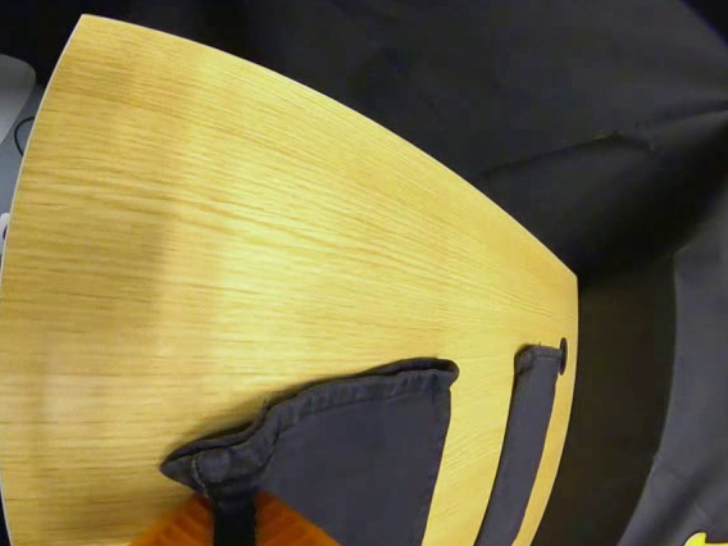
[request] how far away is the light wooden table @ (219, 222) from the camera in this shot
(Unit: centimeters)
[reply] Approximately 14.2 cm.
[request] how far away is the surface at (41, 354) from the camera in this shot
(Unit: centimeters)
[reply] Approximately 8.8 cm.
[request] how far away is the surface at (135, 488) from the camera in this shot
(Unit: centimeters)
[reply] Approximately 10.2 cm.
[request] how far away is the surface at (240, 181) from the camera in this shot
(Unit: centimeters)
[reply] Approximately 15.1 cm.
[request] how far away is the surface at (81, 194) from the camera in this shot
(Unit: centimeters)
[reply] Approximately 10.4 cm.
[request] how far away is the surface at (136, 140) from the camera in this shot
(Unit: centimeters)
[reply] Approximately 12.0 cm.
